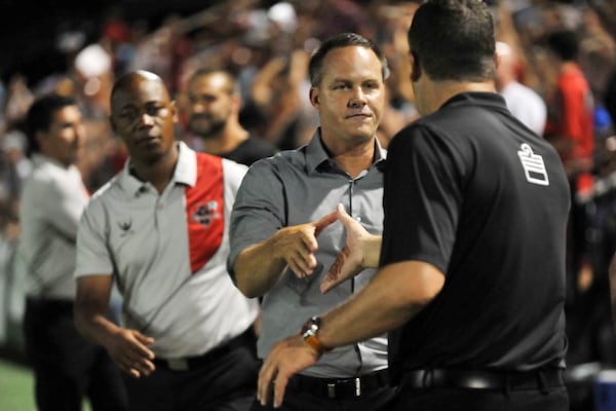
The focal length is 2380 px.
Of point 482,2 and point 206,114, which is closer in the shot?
point 482,2

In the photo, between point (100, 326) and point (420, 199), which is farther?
point (100, 326)

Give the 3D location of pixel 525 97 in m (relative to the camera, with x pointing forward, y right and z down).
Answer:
(17.92, 1.63, -0.81)

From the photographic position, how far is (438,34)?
7.12 m

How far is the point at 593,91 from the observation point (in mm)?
20703

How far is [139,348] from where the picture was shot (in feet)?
34.9

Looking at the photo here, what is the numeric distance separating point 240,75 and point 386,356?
19048 mm

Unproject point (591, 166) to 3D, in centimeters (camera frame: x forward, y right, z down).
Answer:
(1825, 217, -29)

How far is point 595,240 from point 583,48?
10.7ft

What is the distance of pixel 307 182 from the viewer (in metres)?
9.34

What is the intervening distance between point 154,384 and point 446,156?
4786mm

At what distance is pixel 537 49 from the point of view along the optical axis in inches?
884

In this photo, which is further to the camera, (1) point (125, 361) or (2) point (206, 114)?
(2) point (206, 114)

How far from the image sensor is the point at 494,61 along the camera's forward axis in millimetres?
7434

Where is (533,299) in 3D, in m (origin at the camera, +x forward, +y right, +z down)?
(7.13, 0.67, 0.28)

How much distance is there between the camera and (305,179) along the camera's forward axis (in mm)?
9359

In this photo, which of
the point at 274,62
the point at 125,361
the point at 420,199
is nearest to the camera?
the point at 420,199

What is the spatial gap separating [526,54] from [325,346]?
16.1 metres

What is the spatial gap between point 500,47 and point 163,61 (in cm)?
1482

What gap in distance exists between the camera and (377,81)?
31.4 feet

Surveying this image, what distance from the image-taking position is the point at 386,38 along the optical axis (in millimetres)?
24562

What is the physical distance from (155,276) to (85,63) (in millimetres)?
24834

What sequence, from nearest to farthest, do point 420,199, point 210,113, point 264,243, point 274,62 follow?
1. point 420,199
2. point 264,243
3. point 210,113
4. point 274,62
